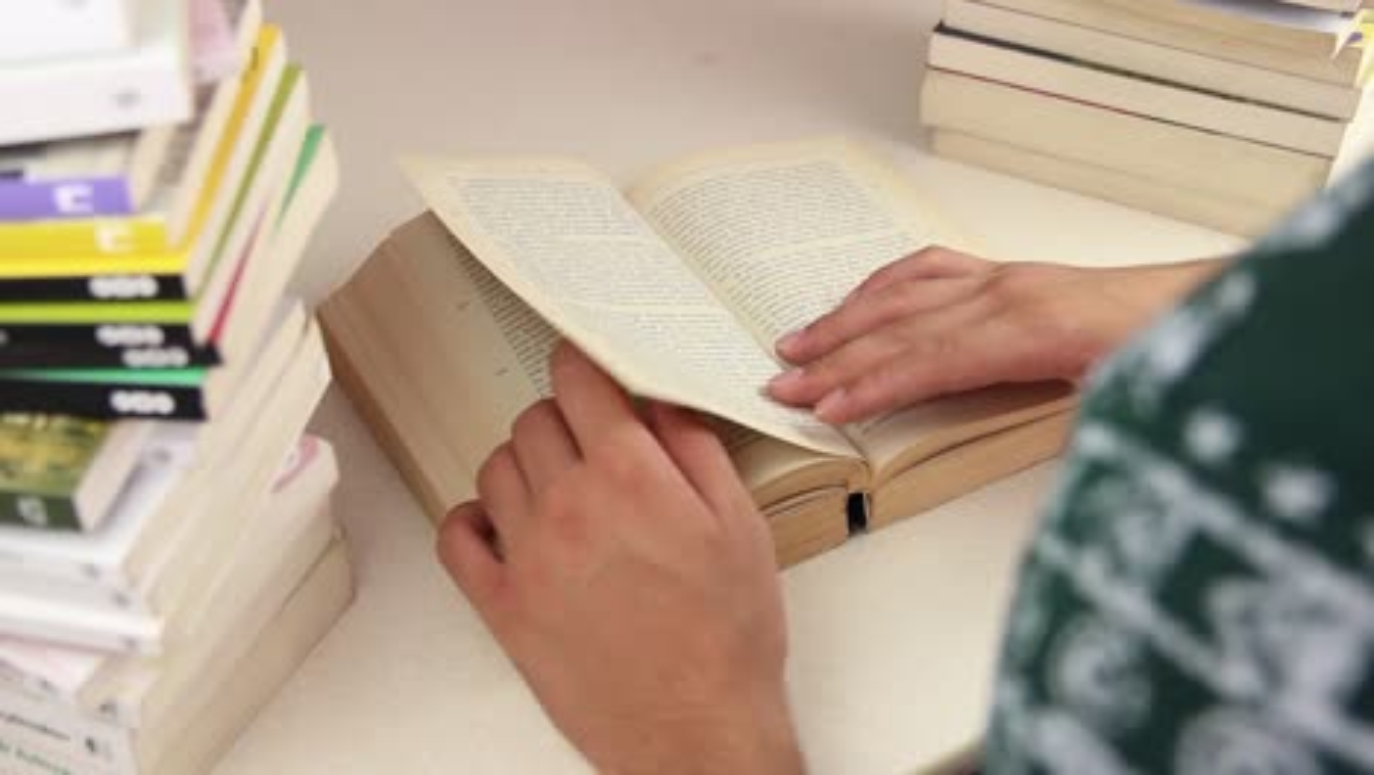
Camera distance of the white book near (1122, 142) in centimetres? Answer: 109 cm
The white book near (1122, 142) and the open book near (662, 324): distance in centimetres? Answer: 24 cm
